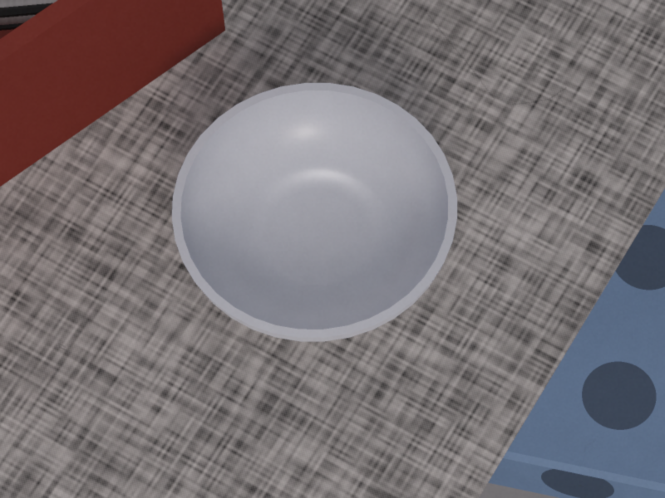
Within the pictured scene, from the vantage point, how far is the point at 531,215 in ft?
3.186

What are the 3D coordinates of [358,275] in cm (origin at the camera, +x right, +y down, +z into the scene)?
(0.9, 0.9, 95.9)

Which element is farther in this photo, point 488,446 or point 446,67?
point 446,67

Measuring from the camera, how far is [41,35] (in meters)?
0.923

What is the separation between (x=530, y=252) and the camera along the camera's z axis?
96.5 cm

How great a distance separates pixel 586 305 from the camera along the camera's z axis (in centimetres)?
95.6

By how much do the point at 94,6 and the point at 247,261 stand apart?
0.104m

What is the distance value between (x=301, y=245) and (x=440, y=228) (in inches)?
1.98

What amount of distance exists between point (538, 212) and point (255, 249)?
3.90 inches

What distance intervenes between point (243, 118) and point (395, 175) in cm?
5.6

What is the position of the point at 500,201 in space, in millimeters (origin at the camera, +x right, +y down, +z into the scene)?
(59, -17, 974)

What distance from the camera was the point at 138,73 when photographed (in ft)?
3.240

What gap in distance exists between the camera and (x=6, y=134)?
3.141 feet

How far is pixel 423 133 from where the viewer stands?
0.956 m

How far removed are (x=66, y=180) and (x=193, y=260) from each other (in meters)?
0.067

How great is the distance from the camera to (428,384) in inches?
37.19

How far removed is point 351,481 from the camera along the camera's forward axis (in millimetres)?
930

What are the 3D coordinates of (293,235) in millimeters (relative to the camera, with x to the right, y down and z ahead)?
(-14, -5, 966)

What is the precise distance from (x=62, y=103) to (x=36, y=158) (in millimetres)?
27
